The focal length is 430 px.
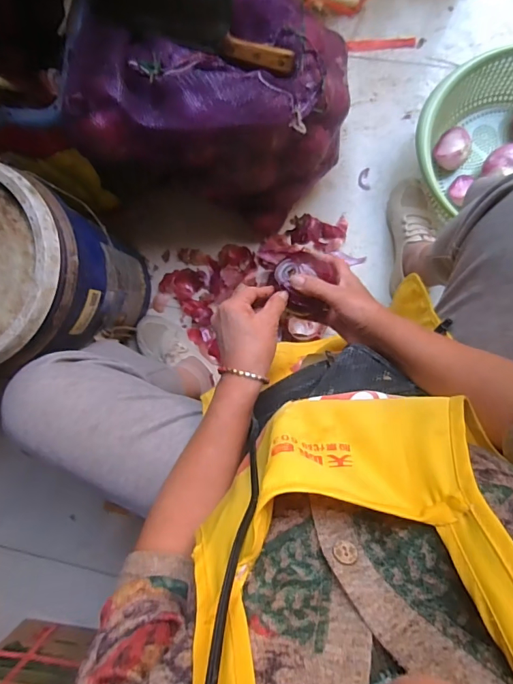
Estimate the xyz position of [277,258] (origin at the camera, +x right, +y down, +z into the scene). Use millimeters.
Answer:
(48, -186, 930)

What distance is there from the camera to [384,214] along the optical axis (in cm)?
87.3

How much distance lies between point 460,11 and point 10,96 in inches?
35.03

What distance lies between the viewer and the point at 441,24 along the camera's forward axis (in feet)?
2.784

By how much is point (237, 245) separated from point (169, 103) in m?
0.336

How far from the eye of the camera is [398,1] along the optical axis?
862 millimetres

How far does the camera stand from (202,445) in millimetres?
421

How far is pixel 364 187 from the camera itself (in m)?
0.879

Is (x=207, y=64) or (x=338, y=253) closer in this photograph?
(x=207, y=64)

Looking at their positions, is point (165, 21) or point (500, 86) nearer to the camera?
point (165, 21)

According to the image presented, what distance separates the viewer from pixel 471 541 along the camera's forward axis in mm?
213

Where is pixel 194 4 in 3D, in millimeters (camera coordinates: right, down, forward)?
(-91, -502, 608)

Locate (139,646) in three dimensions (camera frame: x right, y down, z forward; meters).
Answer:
(-0.076, 0.197, 0.295)

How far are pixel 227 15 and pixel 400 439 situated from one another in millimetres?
648

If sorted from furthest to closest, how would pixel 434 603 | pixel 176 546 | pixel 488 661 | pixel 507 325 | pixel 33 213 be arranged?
pixel 33 213 > pixel 507 325 > pixel 176 546 > pixel 434 603 > pixel 488 661

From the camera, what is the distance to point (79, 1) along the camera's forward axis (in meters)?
0.613

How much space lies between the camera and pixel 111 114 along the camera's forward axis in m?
0.635

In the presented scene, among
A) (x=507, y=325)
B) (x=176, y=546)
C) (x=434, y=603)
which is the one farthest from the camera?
(x=507, y=325)

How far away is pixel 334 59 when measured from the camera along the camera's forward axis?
0.700 metres

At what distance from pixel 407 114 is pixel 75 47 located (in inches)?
24.99

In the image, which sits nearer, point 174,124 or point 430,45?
point 174,124

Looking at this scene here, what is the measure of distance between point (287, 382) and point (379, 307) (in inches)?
5.47

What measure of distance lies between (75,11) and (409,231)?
65.0cm
